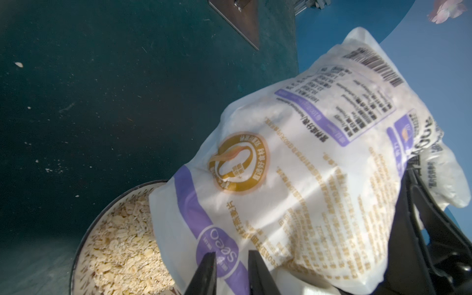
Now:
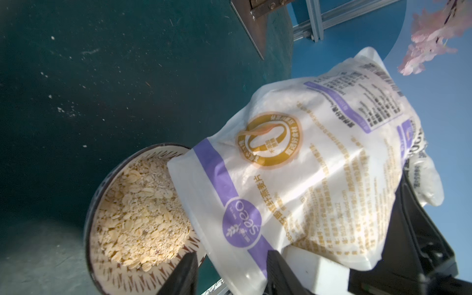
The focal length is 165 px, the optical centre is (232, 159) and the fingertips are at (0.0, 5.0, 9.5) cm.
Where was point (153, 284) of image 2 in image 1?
out of view
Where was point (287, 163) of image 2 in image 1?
[256, 189]
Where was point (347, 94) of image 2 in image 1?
[321, 100]
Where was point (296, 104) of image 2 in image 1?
[264, 120]
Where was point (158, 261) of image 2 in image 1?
[161, 289]
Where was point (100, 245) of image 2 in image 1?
[98, 288]
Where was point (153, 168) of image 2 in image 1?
[136, 208]
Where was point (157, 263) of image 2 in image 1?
[160, 291]
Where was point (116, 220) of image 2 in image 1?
[109, 264]
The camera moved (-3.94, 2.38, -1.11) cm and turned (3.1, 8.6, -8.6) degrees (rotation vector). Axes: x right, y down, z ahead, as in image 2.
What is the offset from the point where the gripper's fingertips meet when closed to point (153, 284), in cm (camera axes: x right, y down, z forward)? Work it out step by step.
In image 1: out of view, so can't triangulate
Estimated depth ≈ 13.9 cm
Right of the camera ≈ -6.7 cm
Down from the camera ≈ 9.8 cm
Offset = (right, down, depth) − fingertips = (-6.7, 9.8, 13.9) − (0.0, 5.0, 9.5) = (-6.7, 4.8, 4.4) cm
Is that point where the fingertips would close? no
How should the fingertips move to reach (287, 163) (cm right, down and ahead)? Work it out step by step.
In image 1: (256, 189)
Lens distortion: small
Corrected for the turn = (256, 189) rotated by (-3.1, -8.6, 8.6) degrees = (226, 199)
Disparity in x = 226 − 287 = -61 px
Pixels from centre = 226 − 232 = -6 px
Depth = (focal length × move right − pixels from centre × move ahead) / disparity = (165 × (-3.94) − (-6) × (-1.11)) / (-61) = (-650.1 − 6.66) / (-61) = -656.76 / (-61) = 10.8 cm
Right of the camera = (x − centre x) × depth / focal length = (287 − 232) × 10.8 / 165 = 3.6 cm
Down from the camera = (y − centre y) × depth / focal length = (163 − 159) × 10.8 / 165 = 0.3 cm
Offset = (right, down, depth) − fingertips = (3.6, 0.3, 10.8) − (0.0, 5.0, 9.5) = (3.6, -4.7, 1.3) cm
Is that point where the fingertips would close? no
